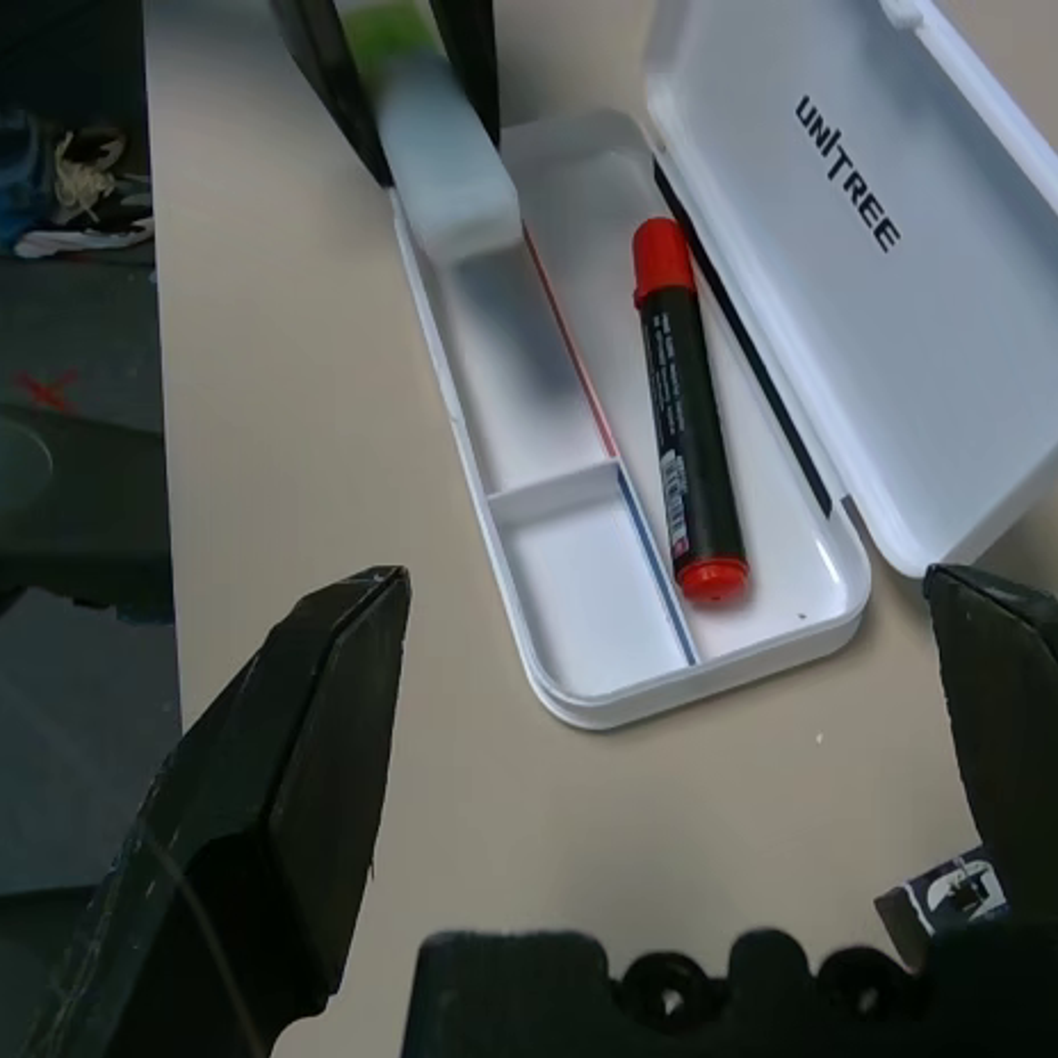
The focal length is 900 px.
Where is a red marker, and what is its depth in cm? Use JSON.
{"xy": [710, 559], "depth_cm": 21.7}
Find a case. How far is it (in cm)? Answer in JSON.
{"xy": [933, 318], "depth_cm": 19.6}
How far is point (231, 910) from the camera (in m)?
0.078
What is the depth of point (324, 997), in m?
0.089
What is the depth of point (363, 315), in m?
0.278
